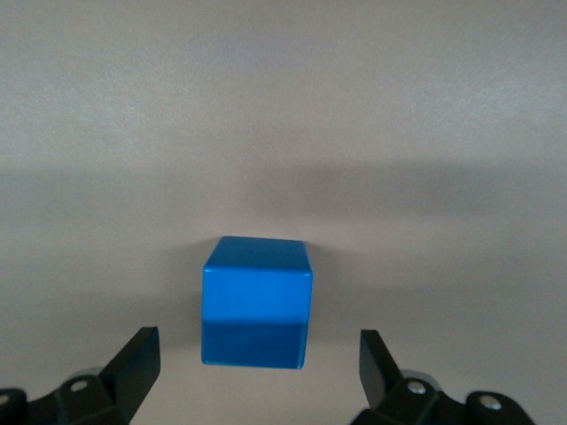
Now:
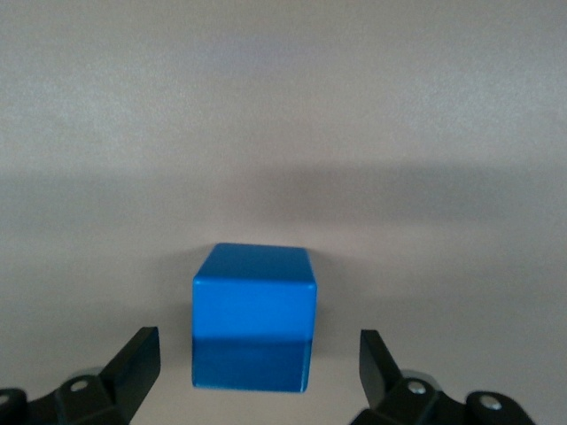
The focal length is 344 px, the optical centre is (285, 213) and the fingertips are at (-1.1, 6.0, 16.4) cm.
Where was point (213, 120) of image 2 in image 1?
[220, 124]
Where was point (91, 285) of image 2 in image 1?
[107, 274]
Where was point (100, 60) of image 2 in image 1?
[117, 69]
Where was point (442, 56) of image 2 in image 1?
[428, 67]
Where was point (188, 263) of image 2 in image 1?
[196, 254]
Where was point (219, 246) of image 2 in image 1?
[224, 239]
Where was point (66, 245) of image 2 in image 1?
[85, 238]
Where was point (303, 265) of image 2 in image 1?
[301, 256]
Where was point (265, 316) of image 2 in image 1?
[267, 301]
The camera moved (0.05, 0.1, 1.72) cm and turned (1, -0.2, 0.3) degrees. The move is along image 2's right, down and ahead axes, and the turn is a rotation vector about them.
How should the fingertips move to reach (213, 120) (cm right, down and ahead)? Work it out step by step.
In image 1: (220, 124)
Lens distortion: small
Without the rotation = (220, 124) rotated by (-1, 0.2, -0.3) degrees = (221, 131)
Parallax in y = 131 − 120 = 11 px
Pixels from centre = 131 − 213 = -82 px
Depth = (focal length × move down − pixels from centre × move ahead) ÷ parallax = (344 × 0.1 − (-82) × 1.72) ÷ 11 = (34.4 − (-141.04)) ÷ 11 = 175.44 ÷ 11 = 15.9 cm
Right of the camera = (x − centre x) × depth ÷ focal length = (213 − 285) × 15.9 ÷ 344 = -3.3 cm
Down from the camera = (y − centre y) × depth ÷ focal length = (120 − 213) × 15.9 ÷ 344 = -4.3 cm
Offset = (right, down, depth) − fingertips = (-3.3, -4.3, 15.9) − (-1.1, 6.0, 16.4) = (-2.2, -10.3, -0.5) cm
Is that point where the fingertips would close? no
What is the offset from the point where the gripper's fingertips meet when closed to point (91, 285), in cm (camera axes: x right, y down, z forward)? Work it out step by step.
In image 1: (107, 274)
Lens distortion: small
Without the rotation = (107, 274) rotated by (-1, 0.2, -0.3) degrees = (108, 281)
Parallax in x = 108 − 91 = 17 px
Pixels from centre = 108 − 285 = -177 px
Depth = (focal length × move right − pixels from centre × move ahead) ÷ parallax = (344 × 0.05 − (-177) × 1.72) ÷ 17 = (17.2 − (-304.44)) ÷ 17 = 321.64 ÷ 17 = 18.9 cm
Right of the camera = (x − centre x) × depth ÷ focal length = (91 − 285) × 18.9 ÷ 344 = -10.7 cm
Down from the camera = (y − centre y) × depth ÷ focal length = (285 − 213) × 18.9 ÷ 344 = 4.0 cm
Offset = (right, down, depth) − fingertips = (-10.7, 4.0, 18.9) − (-1.1, 6.0, 16.4) = (-9.6, -2.0, 2.5) cm
Is that point where the fingertips would close? no
